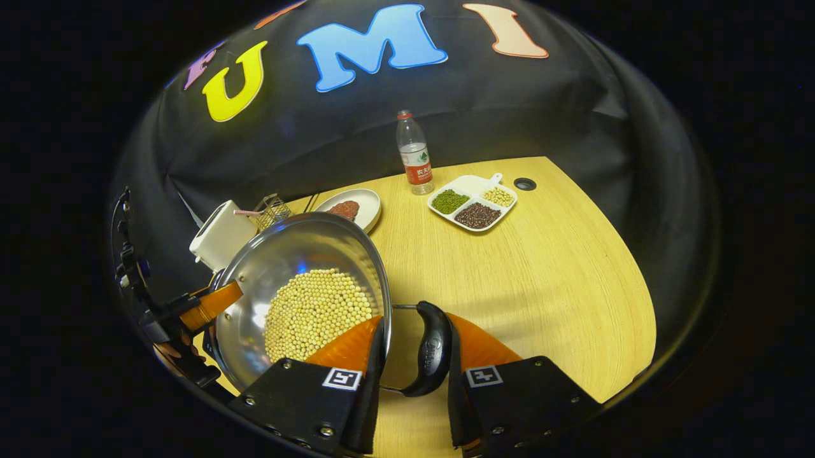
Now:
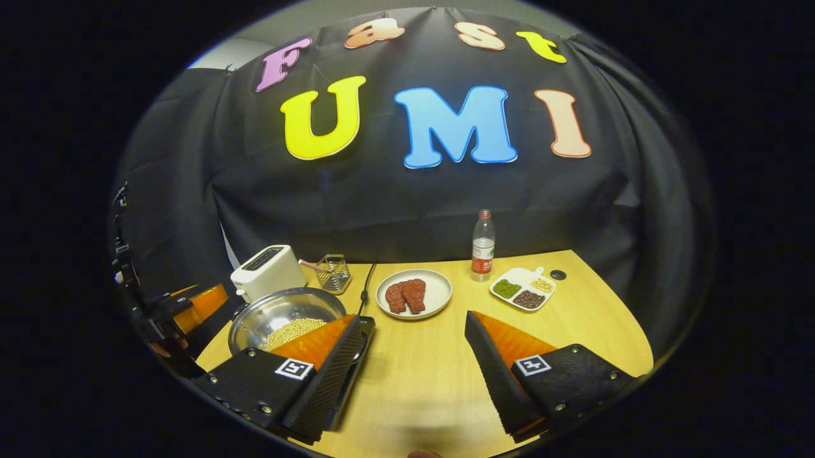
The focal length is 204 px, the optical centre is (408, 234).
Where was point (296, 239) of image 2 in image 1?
[241, 191]
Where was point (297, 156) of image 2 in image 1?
[220, 121]
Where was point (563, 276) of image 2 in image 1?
[531, 186]
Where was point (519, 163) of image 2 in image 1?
[451, 63]
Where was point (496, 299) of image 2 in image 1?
[435, 216]
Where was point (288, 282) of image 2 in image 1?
[239, 236]
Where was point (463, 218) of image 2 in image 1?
[393, 128]
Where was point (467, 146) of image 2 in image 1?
[381, 57]
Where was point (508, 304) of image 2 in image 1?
[449, 222]
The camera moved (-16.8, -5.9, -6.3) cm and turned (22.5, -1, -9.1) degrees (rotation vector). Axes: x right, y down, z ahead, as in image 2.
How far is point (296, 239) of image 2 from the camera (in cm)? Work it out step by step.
Same point in image 1: (241, 191)
Lens distortion: too large to triangulate
Depth ≈ 71.1 cm
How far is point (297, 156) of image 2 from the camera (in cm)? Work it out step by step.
Same point in image 1: (220, 121)
Lens distortion: too large to triangulate
Depth ≈ 57.0 cm
